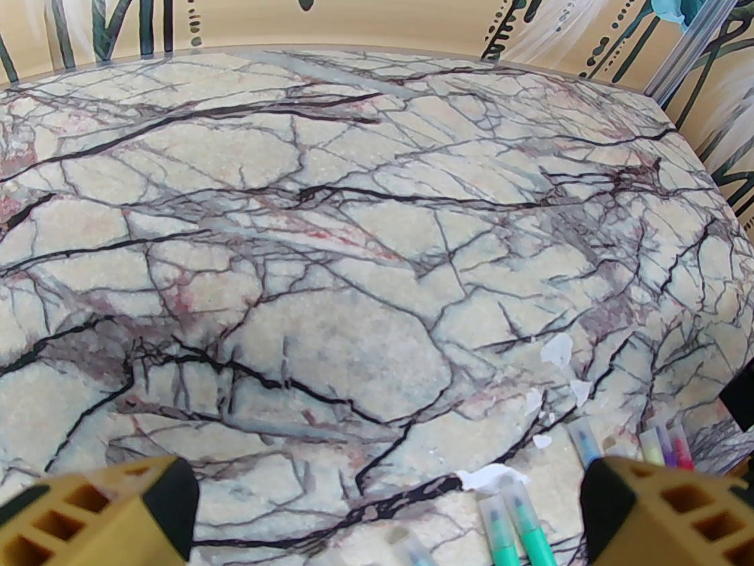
The axial distance from the jaws to the blue pen at (x=407, y=547) is 6.1 cm.
Seen from the wrist camera, the blue pen at (x=407, y=547) sits off the gripper axis vertically, at 16.2 cm down.
The TCP must translate sideways to align with the blue pen at (x=407, y=547), by 1.8 cm right.
